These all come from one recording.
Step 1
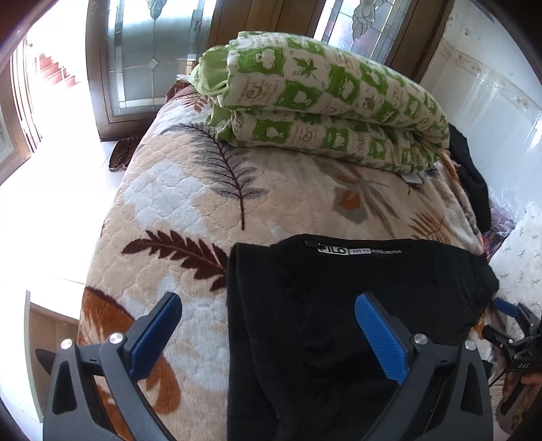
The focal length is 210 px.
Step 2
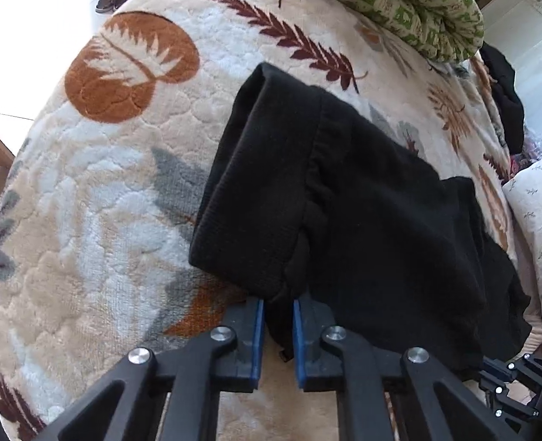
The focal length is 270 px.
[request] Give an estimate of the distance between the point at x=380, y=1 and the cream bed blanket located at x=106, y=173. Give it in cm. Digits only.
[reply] 45.3
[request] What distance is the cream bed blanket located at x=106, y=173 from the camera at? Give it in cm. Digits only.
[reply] 12.7
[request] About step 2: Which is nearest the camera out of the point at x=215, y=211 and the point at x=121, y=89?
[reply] point at x=215, y=211
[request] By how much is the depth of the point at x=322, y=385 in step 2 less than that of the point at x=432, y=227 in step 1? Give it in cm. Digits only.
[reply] 22.7
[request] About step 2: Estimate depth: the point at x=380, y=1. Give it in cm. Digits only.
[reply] 29.5
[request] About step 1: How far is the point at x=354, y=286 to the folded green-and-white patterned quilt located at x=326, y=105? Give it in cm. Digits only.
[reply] 19.7
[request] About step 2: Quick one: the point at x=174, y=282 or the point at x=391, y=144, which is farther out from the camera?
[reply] point at x=391, y=144
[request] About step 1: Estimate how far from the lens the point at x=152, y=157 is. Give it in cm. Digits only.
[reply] 23.7
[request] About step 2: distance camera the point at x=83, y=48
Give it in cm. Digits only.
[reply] 14.8
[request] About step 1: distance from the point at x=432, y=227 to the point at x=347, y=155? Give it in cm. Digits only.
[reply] 21.0
